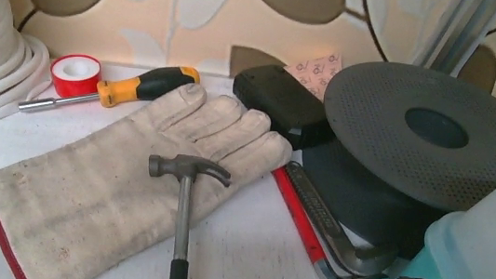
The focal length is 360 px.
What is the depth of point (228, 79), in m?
0.435
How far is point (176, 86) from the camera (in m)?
0.379
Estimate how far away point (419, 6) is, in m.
0.401
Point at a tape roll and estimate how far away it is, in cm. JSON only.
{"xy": [74, 73], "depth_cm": 37.7}
